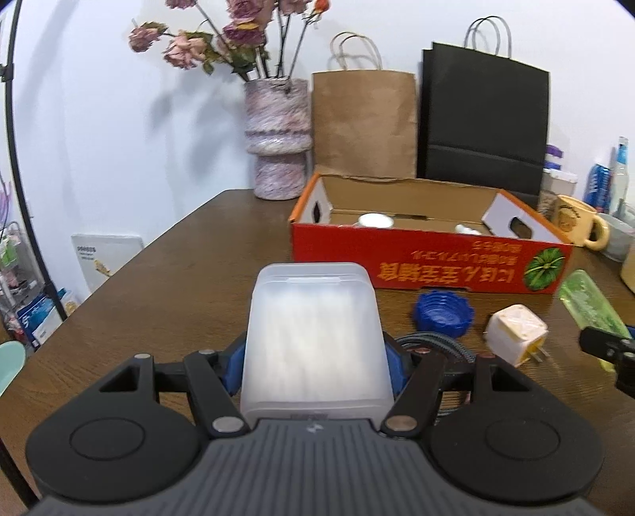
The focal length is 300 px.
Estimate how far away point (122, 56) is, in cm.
54.5
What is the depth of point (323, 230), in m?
0.276
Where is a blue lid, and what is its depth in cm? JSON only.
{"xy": [442, 313], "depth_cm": 24.9}
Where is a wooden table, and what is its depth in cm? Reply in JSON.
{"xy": [179, 278], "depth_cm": 33.0}
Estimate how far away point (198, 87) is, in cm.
58.5
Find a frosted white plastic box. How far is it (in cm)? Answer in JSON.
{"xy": [313, 337], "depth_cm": 11.9}
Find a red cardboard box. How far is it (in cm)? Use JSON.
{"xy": [428, 262], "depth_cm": 28.1}
